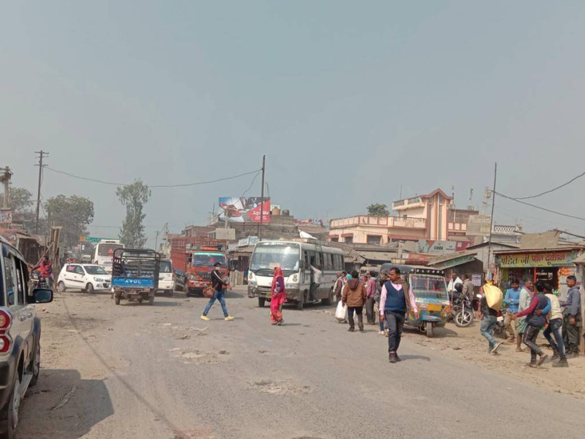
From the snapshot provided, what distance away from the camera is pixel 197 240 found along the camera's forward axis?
42.2 metres

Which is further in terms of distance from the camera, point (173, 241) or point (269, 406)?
point (173, 241)

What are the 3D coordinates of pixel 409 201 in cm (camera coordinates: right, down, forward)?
(1251, -188, 6237)

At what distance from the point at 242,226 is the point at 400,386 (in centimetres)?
5913

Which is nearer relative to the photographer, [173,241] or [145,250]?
[145,250]

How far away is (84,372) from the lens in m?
9.31

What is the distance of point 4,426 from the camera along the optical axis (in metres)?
5.02

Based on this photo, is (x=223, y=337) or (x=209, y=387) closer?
(x=209, y=387)

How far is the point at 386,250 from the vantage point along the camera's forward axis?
4463 cm

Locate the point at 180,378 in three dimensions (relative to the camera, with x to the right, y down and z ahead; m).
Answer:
(-1.74, 2.46, 8.85)

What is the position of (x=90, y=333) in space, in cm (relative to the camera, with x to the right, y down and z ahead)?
(-520, 292, 1456)

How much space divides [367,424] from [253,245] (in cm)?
4119

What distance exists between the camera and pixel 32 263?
4484 centimetres

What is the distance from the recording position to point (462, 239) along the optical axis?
5834 cm

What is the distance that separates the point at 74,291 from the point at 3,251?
29.2 metres

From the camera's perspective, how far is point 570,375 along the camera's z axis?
37.1ft

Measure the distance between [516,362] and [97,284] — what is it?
24047mm

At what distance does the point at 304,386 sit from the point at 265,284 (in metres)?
15.8

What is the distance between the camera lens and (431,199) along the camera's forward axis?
59032 millimetres

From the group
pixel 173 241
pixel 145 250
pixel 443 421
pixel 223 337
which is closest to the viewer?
pixel 443 421

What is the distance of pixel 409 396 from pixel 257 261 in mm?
17435

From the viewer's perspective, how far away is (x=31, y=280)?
71.7ft

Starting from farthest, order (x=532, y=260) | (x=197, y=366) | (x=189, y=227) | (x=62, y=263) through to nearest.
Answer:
(x=189, y=227), (x=62, y=263), (x=532, y=260), (x=197, y=366)
